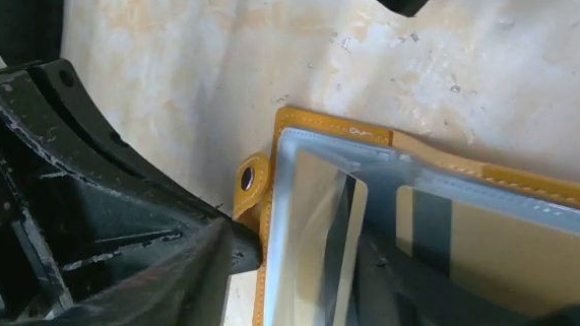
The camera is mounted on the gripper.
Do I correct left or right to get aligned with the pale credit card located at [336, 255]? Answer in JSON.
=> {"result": "right"}
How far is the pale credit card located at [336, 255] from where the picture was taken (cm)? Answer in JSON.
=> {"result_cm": 13.9}
